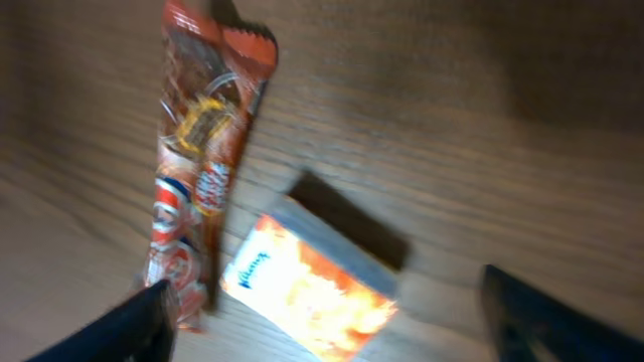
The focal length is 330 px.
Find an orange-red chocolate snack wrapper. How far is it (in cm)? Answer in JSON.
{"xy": [219, 56], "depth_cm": 14.7}
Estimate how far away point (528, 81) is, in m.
0.13
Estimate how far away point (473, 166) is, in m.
0.15
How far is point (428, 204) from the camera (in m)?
0.15
